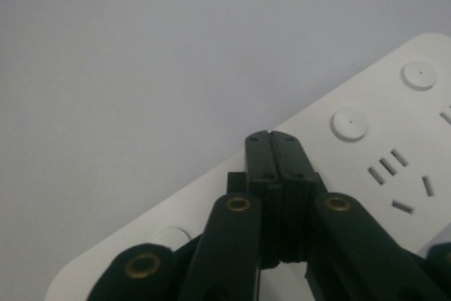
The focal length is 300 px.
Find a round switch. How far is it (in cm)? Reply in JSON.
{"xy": [350, 124], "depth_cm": 12.1}
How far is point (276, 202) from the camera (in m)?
0.07
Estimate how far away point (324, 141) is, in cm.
12.0
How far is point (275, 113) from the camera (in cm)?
16.2
